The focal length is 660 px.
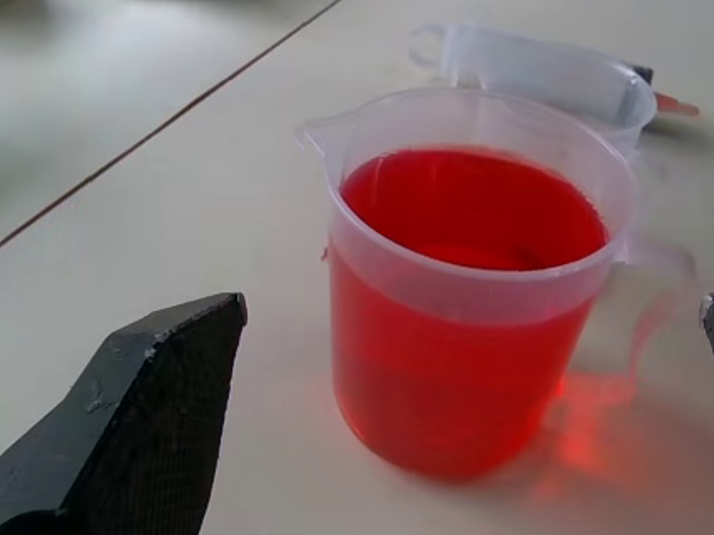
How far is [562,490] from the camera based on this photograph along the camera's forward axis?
0.743 ft

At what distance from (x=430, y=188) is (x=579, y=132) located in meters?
0.053

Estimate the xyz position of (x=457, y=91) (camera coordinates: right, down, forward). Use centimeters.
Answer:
(3.3, -5.9, 21.8)

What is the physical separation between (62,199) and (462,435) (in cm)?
22.7

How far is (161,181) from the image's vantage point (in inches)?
13.23

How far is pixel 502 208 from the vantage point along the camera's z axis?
0.231 m

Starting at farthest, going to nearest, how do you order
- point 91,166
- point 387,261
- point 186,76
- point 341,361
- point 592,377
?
point 186,76
point 91,166
point 592,377
point 341,361
point 387,261

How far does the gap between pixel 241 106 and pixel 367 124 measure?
200mm

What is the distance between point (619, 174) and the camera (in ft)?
0.643

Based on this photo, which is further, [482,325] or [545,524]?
[545,524]

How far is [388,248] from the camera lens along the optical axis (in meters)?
0.165

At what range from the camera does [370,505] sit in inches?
8.67

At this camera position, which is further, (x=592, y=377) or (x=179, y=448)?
(x=592, y=377)

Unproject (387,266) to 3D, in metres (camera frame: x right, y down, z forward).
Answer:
(0.008, 0.000, 0.169)

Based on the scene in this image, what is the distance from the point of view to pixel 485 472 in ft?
0.755

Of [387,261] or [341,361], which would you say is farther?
[341,361]

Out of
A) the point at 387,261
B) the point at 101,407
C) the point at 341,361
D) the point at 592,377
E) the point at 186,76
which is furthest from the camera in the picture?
the point at 186,76

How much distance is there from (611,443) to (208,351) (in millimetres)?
200

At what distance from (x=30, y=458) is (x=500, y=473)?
0.636 feet

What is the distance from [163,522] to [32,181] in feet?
0.988

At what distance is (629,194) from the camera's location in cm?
18.9

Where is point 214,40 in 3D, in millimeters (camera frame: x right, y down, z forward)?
(-94, -151, 447)

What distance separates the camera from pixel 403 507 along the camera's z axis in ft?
0.724
